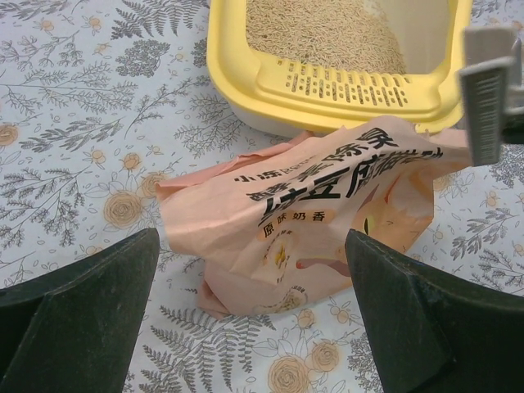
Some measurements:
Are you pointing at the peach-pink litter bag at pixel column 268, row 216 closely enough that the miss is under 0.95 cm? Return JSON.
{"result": false}
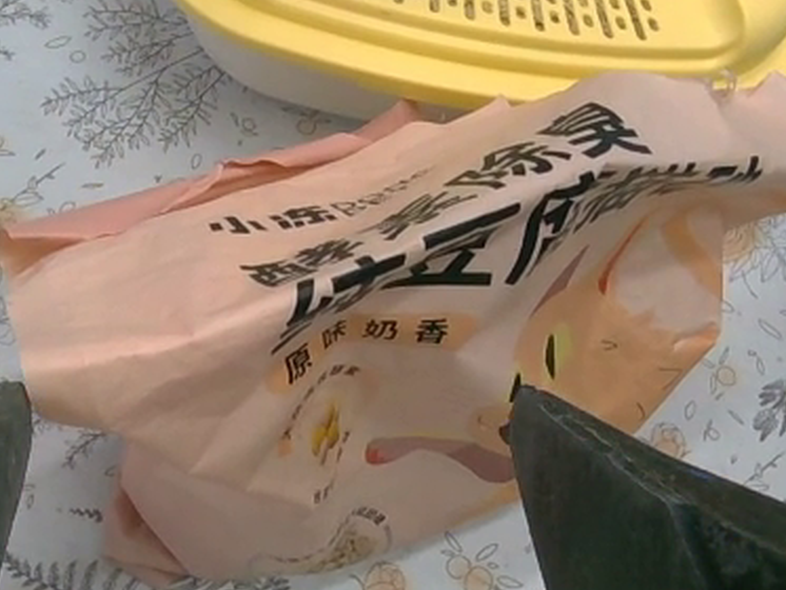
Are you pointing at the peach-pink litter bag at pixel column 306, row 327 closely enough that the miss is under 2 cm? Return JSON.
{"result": true}
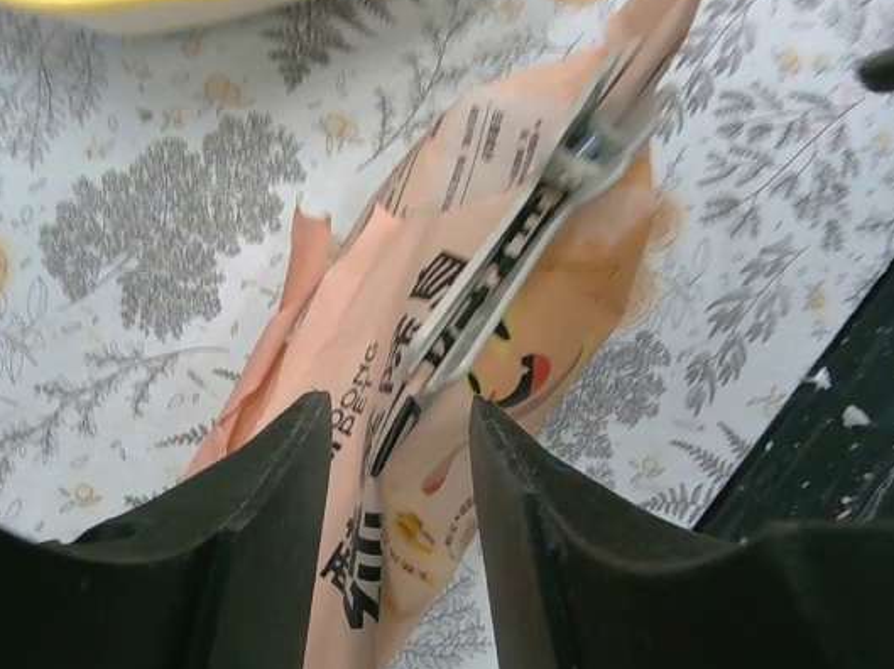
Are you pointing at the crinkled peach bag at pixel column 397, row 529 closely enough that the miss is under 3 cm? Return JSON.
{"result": false}
